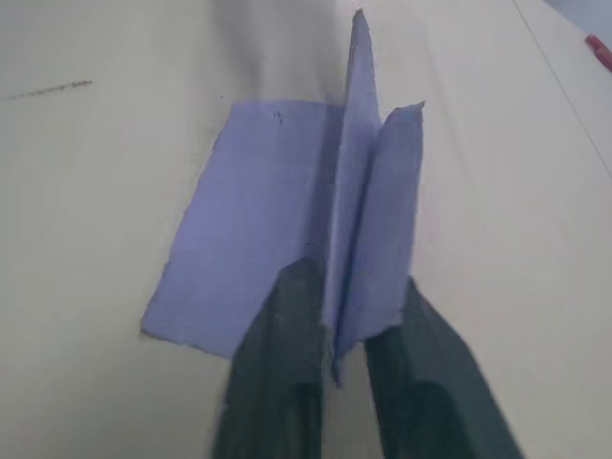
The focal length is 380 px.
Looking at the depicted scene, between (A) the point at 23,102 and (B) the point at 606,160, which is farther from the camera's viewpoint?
(B) the point at 606,160

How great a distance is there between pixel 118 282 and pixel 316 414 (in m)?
0.06

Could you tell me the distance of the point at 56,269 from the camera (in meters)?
0.08

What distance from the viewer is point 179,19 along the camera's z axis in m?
0.14

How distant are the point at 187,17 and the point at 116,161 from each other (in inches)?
2.99

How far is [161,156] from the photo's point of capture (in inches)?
4.28

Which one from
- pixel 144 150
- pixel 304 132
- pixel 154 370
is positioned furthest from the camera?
pixel 304 132

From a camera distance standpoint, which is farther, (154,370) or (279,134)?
(279,134)

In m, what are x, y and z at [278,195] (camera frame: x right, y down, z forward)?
(-0.009, -0.010, 0.121)

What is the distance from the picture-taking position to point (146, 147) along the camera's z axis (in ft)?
0.35

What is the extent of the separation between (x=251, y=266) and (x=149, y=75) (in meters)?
0.07

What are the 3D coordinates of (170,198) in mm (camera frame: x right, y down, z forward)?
(-38, -8, 104)

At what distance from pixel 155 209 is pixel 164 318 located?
0.098 ft

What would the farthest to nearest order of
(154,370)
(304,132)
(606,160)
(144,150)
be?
(606,160), (304,132), (144,150), (154,370)

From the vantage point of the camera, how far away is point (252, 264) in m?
0.10

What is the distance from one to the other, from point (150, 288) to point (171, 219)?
0.80 inches

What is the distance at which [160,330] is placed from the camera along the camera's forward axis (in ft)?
0.28

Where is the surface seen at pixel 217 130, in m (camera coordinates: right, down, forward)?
(-0.029, -0.032, 0.124)

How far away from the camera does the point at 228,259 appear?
10.3 centimetres

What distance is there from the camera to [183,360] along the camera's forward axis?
0.09m

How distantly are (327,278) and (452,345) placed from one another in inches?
1.15

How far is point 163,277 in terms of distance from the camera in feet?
0.30
